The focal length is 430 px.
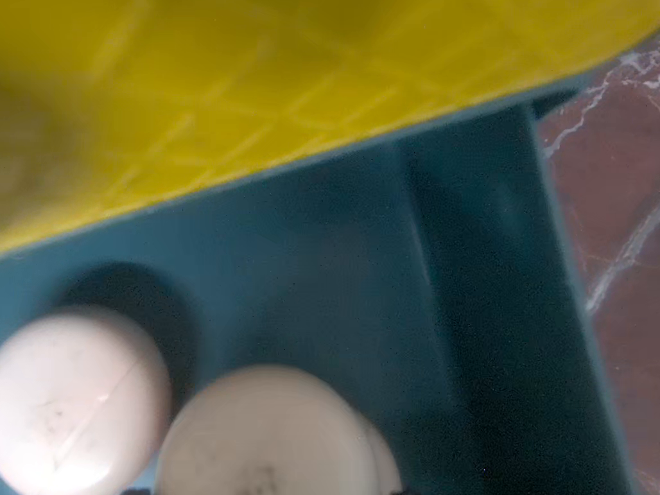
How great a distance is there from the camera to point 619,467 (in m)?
0.089

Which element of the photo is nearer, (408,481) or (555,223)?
(555,223)

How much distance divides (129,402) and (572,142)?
0.238 meters

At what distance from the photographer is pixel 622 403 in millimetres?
230

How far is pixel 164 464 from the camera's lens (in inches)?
3.37

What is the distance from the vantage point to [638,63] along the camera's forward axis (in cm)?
25.4

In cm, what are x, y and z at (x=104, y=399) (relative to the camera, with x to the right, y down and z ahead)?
(-5.7, 3.6, 10.1)

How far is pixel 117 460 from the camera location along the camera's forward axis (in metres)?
0.102

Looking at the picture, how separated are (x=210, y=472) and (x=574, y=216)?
21.9 cm

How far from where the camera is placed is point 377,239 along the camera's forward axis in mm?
141

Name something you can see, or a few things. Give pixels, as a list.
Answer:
- open teal drawer [295,299]

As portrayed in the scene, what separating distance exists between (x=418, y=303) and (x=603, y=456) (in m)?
0.060

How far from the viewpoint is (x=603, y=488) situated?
0.311 feet

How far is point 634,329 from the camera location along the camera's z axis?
236 mm

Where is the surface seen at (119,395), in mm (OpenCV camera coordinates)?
(-54, 35, 103)

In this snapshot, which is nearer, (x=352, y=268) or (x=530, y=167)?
(x=530, y=167)

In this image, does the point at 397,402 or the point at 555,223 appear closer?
the point at 555,223

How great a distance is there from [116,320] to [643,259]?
249 millimetres
